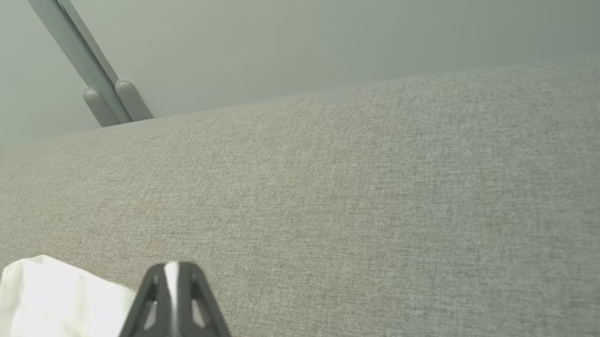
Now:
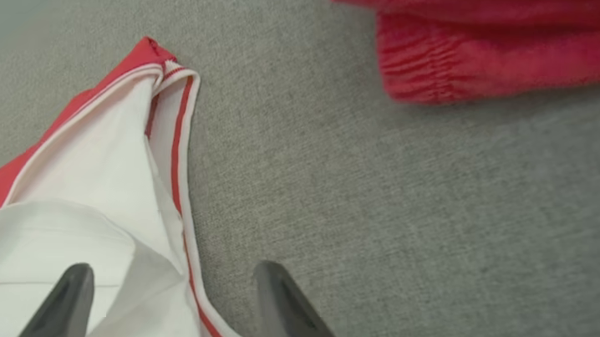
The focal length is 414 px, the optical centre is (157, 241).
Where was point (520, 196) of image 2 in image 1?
out of view
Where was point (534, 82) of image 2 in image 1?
out of view
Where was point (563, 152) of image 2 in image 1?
out of view
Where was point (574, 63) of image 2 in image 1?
out of view
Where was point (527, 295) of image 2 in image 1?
out of view
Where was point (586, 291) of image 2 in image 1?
out of view
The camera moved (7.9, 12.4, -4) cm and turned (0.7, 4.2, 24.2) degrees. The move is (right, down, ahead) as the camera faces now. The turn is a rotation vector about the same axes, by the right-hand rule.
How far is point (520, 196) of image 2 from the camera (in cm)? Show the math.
Same point in image 1: out of view, so can't triangulate
Depth by eye ≈ 10.1 cm
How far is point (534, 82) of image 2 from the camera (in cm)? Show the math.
Same point in image 1: out of view, so can't triangulate
Depth by eye ≈ 9.6 cm
